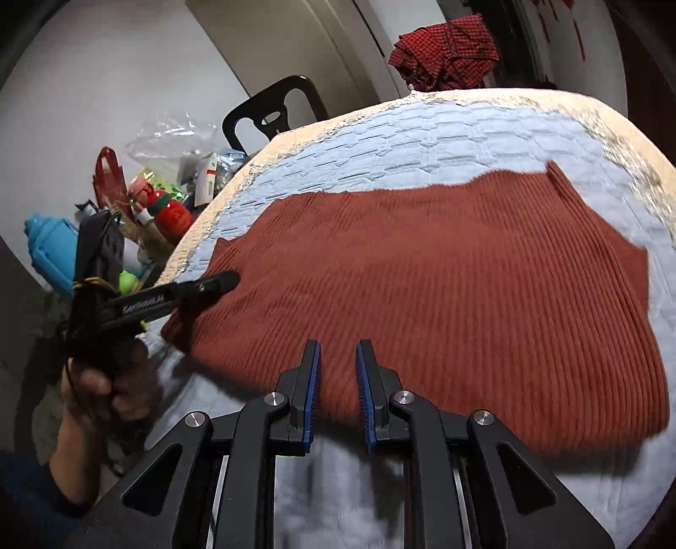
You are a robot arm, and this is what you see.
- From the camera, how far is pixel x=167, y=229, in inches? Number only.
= 18.7
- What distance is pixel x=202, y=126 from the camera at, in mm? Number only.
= 496
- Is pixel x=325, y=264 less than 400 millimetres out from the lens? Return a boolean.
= True
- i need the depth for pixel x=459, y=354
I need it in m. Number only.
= 0.100
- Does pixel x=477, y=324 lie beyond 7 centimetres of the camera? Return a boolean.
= True
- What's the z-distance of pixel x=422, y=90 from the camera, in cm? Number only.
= 80.7
